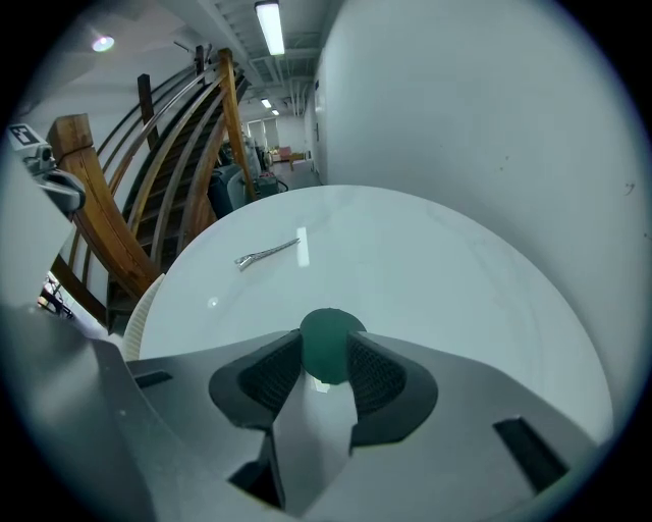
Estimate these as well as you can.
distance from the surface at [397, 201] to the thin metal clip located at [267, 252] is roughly 281 millimeters
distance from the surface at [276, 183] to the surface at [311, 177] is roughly 1445 millimeters
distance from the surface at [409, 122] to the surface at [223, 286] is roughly 733 millimeters
